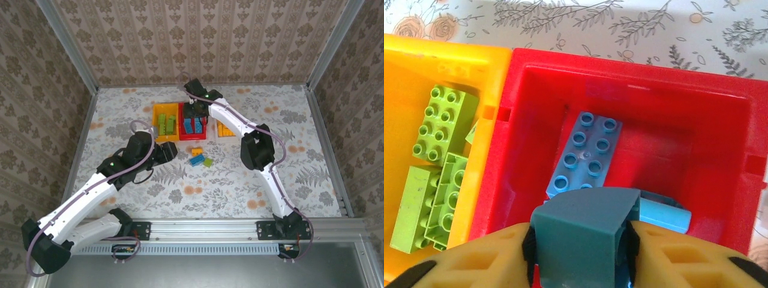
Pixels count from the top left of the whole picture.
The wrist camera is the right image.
Along the approach vector, what's the offset from the TCP to the red bin at pixel (684, 120)? Use a full sentence.
The approach depth from the fingertips to the red bin at pixel (684, 120) is about 6.1 cm.
Tell me if the tool tip is pointed at the red bin at pixel (684, 120) with no more than 3 cm of miss. (yes/no)
No.
What's the fingertip-to-target distance if the target is the blue curved brick at pixel (582, 231)? Use a full sentence.
Measured at the fingertips, my distance to the blue curved brick at pixel (582, 231) is 2.1 cm.
